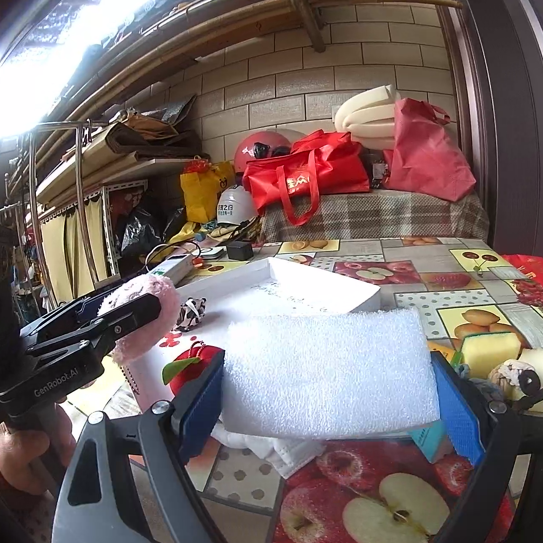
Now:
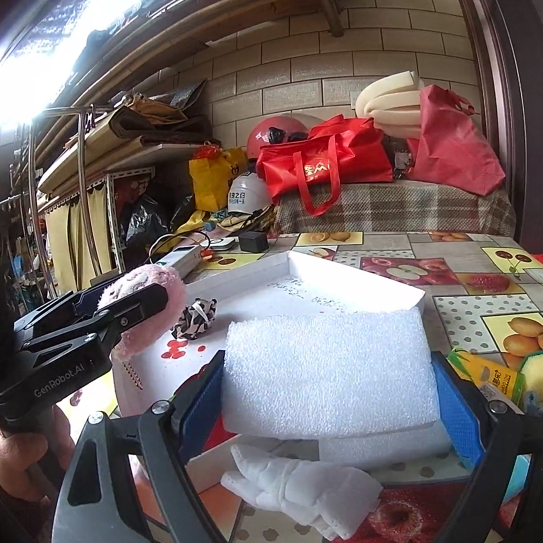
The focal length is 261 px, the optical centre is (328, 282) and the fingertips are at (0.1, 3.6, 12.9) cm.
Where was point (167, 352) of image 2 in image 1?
[164, 343]
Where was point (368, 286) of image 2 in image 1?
[338, 286]
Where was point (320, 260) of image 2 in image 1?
[298, 265]
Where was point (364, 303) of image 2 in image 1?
[332, 301]
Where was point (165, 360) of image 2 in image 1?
[162, 349]
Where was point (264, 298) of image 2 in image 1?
[247, 297]
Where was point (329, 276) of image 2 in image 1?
[304, 278]
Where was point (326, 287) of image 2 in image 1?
[302, 288]
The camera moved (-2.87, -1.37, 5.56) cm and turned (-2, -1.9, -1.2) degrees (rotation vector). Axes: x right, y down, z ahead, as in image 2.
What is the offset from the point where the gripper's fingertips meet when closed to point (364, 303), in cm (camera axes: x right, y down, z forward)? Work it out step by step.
In image 1: (332, 301)
Lens distortion: small
With the camera's turn undone = (332, 301) rotated by (2, 1.9, 1.2) degrees = (340, 292)
Shift in x = 340 - 364 = -24 px
Pixels from centre = 340 - 328 = 12 px
Depth = (focal length * move right - pixels from centre * move ahead) / shift = (261 * (-2.87) - 12 * 5.56) / (-24) = (-749.07 - 66.72) / (-24) = -815.79 / (-24) = 34.0 cm
Right of the camera = (x - centre x) * depth / focal length = (364 - 328) * 34.0 / 261 = 4.7 cm
Down from the camera = (y - centre y) * depth / focal length = (303 - 282) * 34.0 / 261 = 2.7 cm
Offset = (right, down, depth) - fingertips = (4.7, 2.7, 34.0) - (0.1, 3.6, 12.9) = (4.6, -0.9, 21.1) cm
Between the fingers? no
